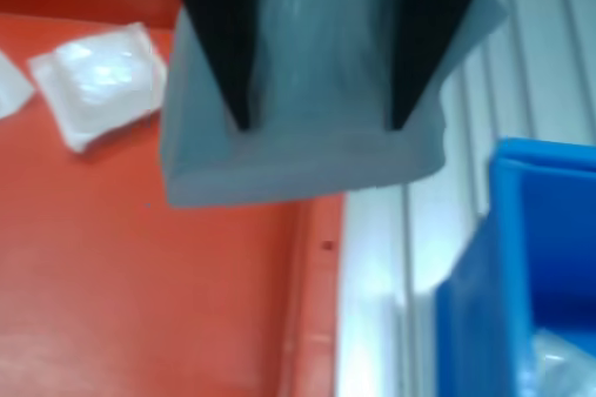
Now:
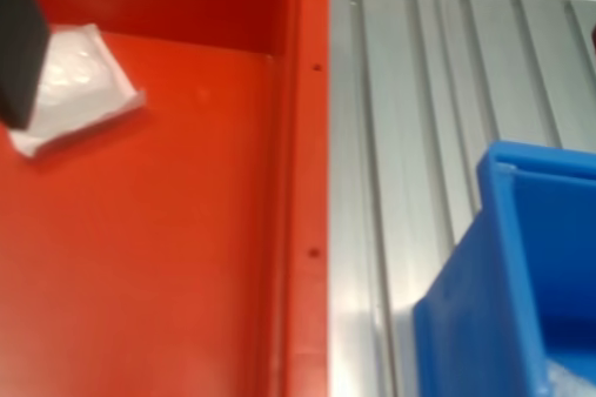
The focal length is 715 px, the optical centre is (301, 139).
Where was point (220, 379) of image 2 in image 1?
[251, 357]
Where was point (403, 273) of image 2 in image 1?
[429, 257]
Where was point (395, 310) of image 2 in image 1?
[418, 291]
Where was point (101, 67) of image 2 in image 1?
[144, 66]
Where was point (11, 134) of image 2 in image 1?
[62, 131]
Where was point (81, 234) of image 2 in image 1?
[126, 222]
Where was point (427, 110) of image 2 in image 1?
[459, 95]
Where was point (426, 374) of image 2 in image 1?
[446, 355]
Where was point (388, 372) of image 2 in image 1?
[411, 353]
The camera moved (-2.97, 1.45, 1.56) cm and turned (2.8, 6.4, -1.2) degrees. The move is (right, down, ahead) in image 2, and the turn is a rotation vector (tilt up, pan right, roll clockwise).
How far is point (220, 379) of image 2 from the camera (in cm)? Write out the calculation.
Match in image 1: (251, 357)
Lens distortion: small
Without the rotation = (251, 357) rotated by (-2.8, -6.4, 1.2) degrees = (163, 397)
Parallax in x = 163 − 220 = -57 px
Pixels from centre = 163 − 301 = -138 px
Depth = (focal length × move right − pixels from centre × move ahead) / parallax = (715 × (-2.97) − (-138) × 1.56) / (-57) = (-2123.55 − (-215.28)) / (-57) = -1908.27 / (-57) = 33.5 cm
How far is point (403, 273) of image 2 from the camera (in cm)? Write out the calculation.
Match in image 1: (429, 257)
Lens distortion: small
Without the rotation = (429, 257) rotated by (-2.8, -6.4, 1.2) degrees = (346, 293)
Parallax in x = 346 − 403 = -57 px
Pixels from centre = 346 − 301 = 45 px
Depth = (focal length × move right − pixels from centre × move ahead) / parallax = (715 × (-2.97) − 45 × 1.56) / (-57) = (-2123.55 − 70.2) / (-57) = -2193.75 / (-57) = 38.5 cm
